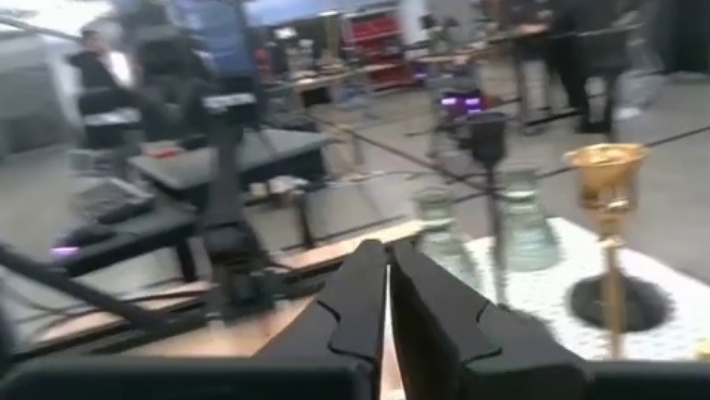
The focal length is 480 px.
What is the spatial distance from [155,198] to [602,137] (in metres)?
3.97

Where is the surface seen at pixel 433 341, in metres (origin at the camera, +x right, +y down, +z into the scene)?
(0.011, 0.021, 0.072)

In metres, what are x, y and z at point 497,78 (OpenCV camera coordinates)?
(1.550, -1.328, 5.249)

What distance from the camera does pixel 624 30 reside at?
4.29 metres

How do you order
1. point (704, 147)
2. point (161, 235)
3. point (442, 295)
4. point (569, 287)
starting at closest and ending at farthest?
point (442, 295), point (569, 287), point (161, 235), point (704, 147)

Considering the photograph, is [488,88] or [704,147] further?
[488,88]

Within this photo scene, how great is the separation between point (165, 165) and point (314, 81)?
4.14m

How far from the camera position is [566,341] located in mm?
353

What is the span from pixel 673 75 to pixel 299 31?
399.0 centimetres

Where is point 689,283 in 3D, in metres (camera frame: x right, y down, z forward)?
(0.261, 0.065, 0.387)

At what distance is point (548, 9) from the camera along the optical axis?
175.80 inches

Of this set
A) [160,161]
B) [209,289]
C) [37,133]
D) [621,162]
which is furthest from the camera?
[37,133]

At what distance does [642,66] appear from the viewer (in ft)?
16.52

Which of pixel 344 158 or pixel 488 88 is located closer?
pixel 344 158

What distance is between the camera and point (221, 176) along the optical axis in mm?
750

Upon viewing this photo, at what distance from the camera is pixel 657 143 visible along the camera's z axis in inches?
148.59

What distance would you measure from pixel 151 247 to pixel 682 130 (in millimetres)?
4279

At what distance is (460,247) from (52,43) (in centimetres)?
487.9

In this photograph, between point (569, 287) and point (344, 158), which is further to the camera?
point (344, 158)

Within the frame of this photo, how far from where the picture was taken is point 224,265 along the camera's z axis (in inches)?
30.18

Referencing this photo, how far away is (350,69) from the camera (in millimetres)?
5287

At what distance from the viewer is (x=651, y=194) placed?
300.9 cm

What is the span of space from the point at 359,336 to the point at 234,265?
2.411 feet
